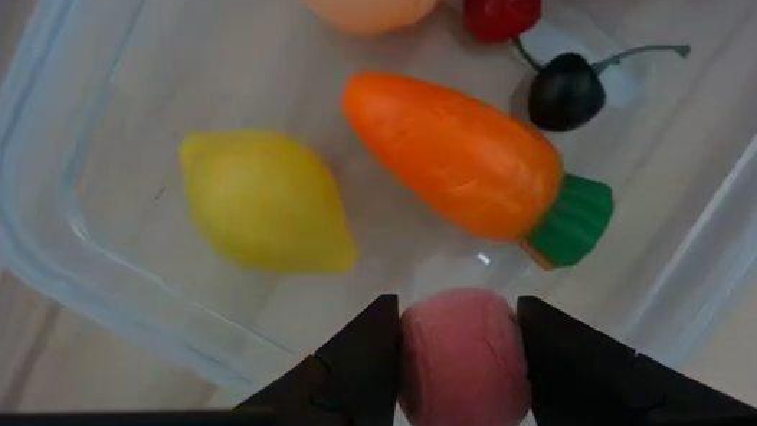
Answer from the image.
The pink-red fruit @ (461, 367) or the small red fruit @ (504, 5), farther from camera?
The small red fruit.
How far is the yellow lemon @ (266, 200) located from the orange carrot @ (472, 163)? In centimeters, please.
5.7 centimeters.
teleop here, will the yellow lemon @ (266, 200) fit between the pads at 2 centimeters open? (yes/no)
No.
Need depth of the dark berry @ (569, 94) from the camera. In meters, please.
0.141 meters.
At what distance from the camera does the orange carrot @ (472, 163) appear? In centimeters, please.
12.5 centimeters.
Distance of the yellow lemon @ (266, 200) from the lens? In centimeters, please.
12.8 centimeters.
